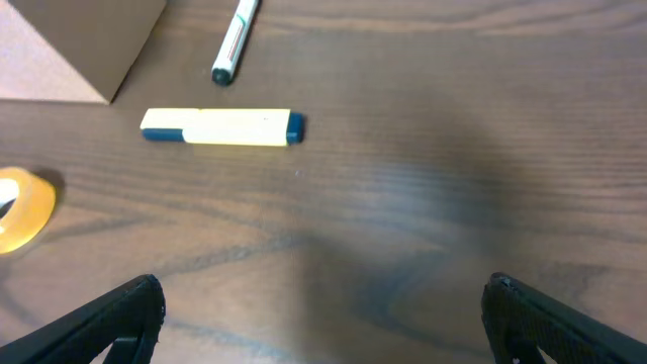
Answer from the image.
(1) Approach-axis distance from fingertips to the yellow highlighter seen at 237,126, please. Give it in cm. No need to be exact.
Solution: Around 15 cm
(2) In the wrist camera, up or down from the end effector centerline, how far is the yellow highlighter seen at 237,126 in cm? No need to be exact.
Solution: 1 cm up
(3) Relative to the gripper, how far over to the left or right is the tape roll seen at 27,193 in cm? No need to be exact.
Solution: 20 cm to the left
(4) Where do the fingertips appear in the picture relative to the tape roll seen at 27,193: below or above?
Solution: Below
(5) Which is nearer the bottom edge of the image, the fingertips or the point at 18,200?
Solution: The fingertips
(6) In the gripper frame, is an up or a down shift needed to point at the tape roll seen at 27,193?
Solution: Down
